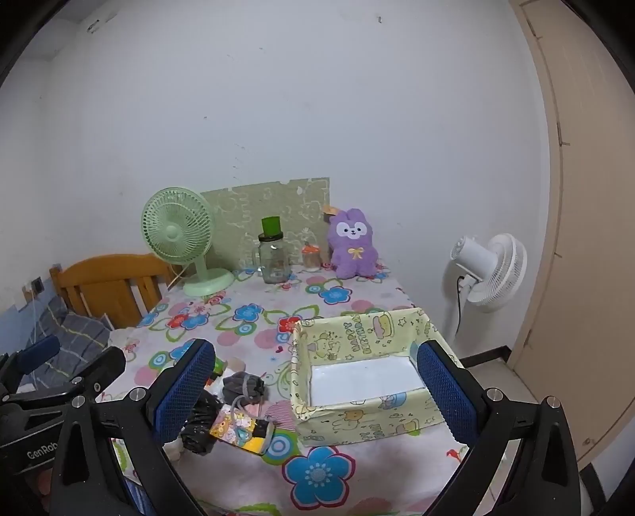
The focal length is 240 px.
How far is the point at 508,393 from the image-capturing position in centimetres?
87.8

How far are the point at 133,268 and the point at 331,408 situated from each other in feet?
3.05

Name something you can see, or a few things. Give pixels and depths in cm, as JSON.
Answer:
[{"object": "white floor fan", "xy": [488, 274], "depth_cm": 65.1}, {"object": "open pale-yellow birthday-print box", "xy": [357, 381], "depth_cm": 33.6}, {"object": "pouch", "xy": [243, 387], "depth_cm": 29.6}]

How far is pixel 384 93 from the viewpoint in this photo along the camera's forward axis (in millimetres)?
613

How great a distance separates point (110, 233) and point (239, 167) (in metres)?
0.62

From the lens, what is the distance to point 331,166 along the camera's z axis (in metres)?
0.71

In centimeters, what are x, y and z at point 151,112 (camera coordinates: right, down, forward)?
(-58.1, -56.2, 57.8)

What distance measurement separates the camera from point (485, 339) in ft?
3.41

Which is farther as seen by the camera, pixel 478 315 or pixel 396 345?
pixel 478 315

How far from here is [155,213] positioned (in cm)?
51.5

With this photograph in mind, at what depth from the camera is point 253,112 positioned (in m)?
0.63

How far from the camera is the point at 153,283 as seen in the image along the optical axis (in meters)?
0.80

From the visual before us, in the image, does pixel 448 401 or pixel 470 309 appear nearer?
pixel 448 401

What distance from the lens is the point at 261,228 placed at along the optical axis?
777 millimetres

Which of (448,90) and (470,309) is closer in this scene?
(448,90)

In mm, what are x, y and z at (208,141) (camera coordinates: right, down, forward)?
(-346, -419, 653)

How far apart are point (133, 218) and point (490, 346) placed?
181.1 cm

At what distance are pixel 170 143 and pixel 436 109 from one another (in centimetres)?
91.5
